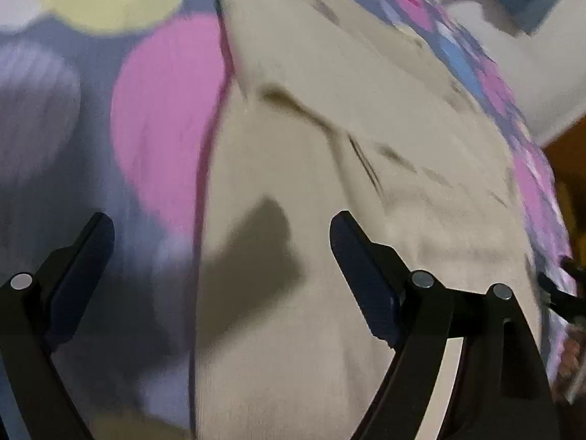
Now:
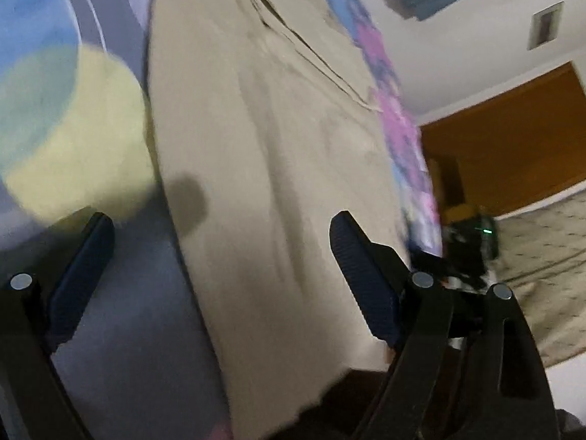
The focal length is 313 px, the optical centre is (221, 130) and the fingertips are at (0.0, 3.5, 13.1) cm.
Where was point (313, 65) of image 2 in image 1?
[455, 212]
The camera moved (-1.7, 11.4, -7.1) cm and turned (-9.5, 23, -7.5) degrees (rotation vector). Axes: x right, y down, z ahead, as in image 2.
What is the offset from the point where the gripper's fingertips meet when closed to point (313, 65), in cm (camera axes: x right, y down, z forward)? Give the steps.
Same point in image 1: (455, 212)
Lens distortion: too large to triangulate
Depth ~ 34.6 cm
Right of the camera ~ 10.7 cm
Down from the camera ~ -7.5 cm
From the fingertips = (right, down, depth) - fingertips = (10.7, -7.5, 34.6) - (0.0, 3.5, 13.1) = (10.7, -11.0, 21.5) cm
Between the fingers? no
